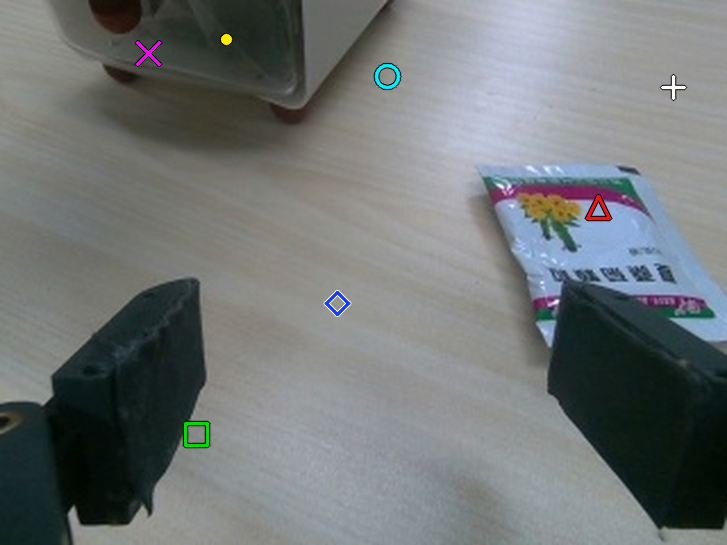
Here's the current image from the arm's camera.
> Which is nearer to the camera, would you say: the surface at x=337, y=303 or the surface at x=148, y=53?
Looks like the surface at x=337, y=303.
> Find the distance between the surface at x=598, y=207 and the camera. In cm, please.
That's 18.1 cm.
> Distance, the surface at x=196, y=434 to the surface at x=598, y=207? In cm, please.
Just about 15.3 cm.
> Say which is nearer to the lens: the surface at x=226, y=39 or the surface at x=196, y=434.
Pretty sure it's the surface at x=196, y=434.
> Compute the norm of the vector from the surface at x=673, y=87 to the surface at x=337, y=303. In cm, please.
About 20.4 cm apart.
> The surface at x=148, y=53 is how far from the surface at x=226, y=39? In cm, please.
I'd say 3.8 cm.
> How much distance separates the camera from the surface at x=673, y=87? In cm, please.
The depth is 24.6 cm.
